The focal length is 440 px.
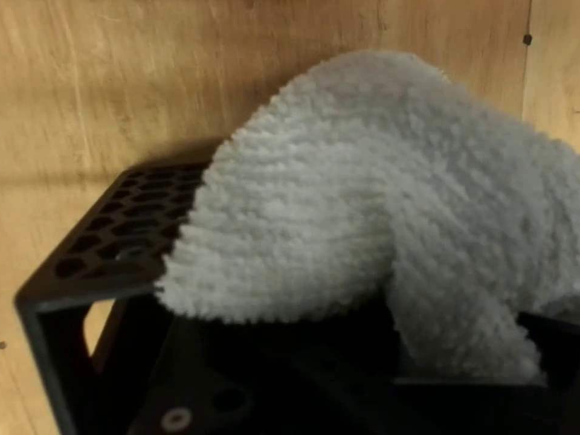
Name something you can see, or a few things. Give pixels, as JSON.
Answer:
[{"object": "towel", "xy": [392, 205]}]

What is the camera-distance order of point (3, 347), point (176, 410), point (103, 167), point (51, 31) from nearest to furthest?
point (176, 410) → point (51, 31) → point (103, 167) → point (3, 347)

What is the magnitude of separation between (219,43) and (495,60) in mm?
150

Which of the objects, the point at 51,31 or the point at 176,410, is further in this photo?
the point at 51,31

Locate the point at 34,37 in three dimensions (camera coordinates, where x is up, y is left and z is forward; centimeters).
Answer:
(8.0, 11.2, 20.5)

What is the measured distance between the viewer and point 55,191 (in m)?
0.23

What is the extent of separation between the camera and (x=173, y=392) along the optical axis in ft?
0.28

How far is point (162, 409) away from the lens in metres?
0.08

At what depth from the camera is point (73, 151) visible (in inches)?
8.77

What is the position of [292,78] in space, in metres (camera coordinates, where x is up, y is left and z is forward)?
(0.071, -0.002, 0.227)

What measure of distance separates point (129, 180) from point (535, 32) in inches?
8.94

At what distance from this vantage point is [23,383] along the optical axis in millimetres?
258

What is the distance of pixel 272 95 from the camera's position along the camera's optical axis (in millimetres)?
228

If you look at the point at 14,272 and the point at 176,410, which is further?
the point at 14,272

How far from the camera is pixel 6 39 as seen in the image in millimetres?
204

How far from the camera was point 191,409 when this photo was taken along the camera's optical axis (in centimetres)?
8.2

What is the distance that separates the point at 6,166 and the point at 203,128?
0.09 meters
